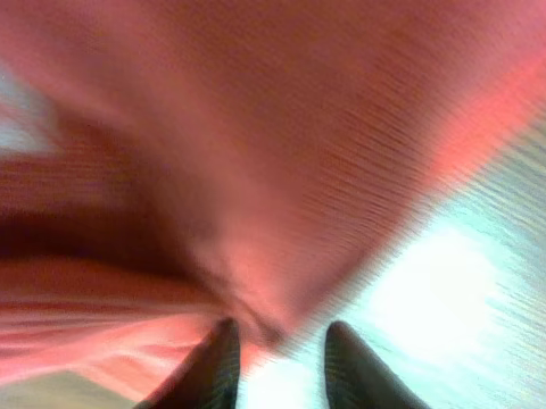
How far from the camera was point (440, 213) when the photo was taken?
10.9cm

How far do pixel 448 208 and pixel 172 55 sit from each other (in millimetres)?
88

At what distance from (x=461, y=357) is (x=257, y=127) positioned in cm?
11.9

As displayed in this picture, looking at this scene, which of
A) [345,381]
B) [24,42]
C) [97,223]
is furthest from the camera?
[97,223]

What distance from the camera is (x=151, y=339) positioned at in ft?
0.46

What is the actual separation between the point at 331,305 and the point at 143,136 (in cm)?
8.4

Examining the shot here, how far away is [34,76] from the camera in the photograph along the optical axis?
0.327 ft

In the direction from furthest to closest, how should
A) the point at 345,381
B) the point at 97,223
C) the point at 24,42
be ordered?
the point at 97,223 → the point at 24,42 → the point at 345,381

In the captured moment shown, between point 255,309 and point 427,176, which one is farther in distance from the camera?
point 255,309

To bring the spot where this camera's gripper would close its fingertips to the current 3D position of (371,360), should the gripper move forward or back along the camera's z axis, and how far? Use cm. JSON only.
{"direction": "back", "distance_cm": 2.5}

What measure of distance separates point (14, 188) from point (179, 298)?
0.06m

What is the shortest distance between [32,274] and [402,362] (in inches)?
5.65

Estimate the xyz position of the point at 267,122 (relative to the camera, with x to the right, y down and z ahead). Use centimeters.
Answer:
(-0.1, -2.2, 10.0)

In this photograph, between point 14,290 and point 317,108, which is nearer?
point 317,108

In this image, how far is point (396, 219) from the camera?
0.11m

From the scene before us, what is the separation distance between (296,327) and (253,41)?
10.1 cm

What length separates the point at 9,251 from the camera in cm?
13.2

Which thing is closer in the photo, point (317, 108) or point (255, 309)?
point (317, 108)

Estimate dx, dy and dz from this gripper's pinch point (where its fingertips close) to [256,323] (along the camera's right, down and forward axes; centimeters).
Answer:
(-0.8, 1.0, 4.4)

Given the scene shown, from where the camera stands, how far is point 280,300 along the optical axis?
13.1 centimetres

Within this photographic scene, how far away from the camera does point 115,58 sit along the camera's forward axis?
95 millimetres

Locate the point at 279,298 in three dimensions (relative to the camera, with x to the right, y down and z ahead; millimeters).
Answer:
(2, 33, 131)

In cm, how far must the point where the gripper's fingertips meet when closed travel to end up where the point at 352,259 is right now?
3.8

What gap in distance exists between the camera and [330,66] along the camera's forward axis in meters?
0.09

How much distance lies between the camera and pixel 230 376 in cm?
8.2

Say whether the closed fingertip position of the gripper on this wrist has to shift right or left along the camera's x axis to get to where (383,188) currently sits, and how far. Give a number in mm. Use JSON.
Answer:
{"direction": "right", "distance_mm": 30}

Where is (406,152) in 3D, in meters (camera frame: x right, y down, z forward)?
(0.036, -0.014, 0.099)
